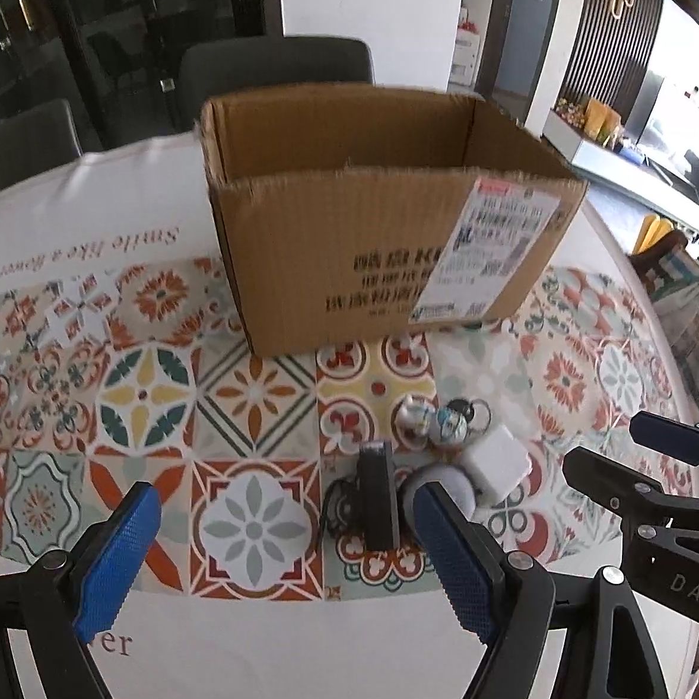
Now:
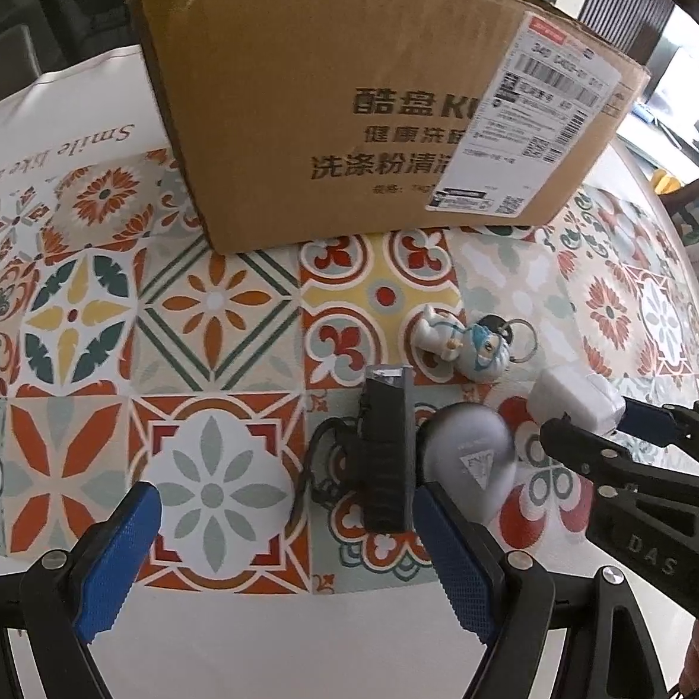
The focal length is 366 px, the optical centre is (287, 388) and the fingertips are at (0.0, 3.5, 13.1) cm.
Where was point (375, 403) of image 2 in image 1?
[367, 467]
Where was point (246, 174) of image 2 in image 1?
[282, 311]
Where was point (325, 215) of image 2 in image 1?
[335, 332]
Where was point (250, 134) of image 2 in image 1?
[285, 289]
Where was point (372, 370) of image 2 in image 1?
[364, 444]
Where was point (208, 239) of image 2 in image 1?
[250, 345]
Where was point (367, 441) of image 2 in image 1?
[363, 492]
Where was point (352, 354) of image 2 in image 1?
[353, 432]
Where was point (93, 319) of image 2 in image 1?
[160, 400]
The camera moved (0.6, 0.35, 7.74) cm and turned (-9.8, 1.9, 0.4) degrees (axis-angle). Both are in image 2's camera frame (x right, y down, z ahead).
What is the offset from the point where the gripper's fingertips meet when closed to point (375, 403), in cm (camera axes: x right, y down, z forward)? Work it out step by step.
Same point in image 1: (367, 467)
Lens distortion: too large to triangulate
Estimated depth ≈ 14.7 cm
Right of the camera = (x - centre x) · depth / focal length = (375 - 287) · 14.7 / 366 = 3.5 cm
Down from the camera = (y - centre y) · depth / focal length = (403 - 388) · 14.7 / 366 = 0.6 cm
From the fingertips = (right, down, depth) - fingertips = (3.5, 0.6, 14.7) - (0.0, 3.5, 13.1) = (3.5, -2.9, 1.6) cm
Would the fingertips close on that exact spot? no
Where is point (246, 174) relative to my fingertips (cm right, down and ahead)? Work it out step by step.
Same point in image 1: (282, 311)
Lens distortion: too large to triangulate
Estimated depth ≈ 13.1 cm
Right of the camera ≈ -1.7 cm
Down from the camera ≈ -8.8 cm
From the fingertips = (right, down, depth) - fingertips = (-1.7, -8.8, 13.1) - (0.0, 3.5, 13.1) = (-1.7, -12.3, 0.0) cm
Would the fingertips close on that exact spot? no
